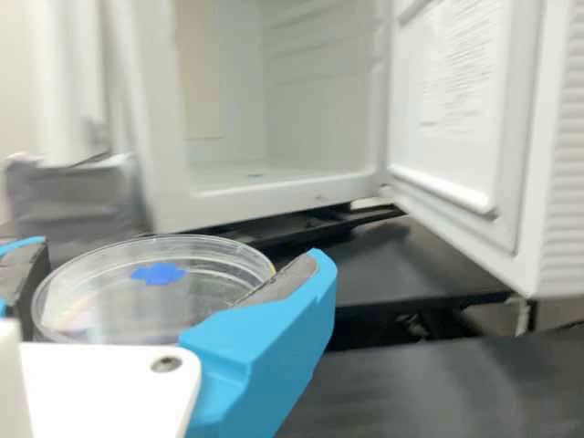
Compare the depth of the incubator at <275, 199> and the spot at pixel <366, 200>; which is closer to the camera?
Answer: incubator at <275, 199>
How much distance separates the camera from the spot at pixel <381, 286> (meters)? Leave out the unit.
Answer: 0.338
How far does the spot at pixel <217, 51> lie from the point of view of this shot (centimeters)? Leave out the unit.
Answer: 66.1
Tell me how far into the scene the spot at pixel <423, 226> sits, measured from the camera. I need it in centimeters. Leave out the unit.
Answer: 51.8
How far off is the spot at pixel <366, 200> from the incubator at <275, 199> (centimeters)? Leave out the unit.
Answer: 19.4
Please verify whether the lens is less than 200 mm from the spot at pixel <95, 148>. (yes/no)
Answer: No.
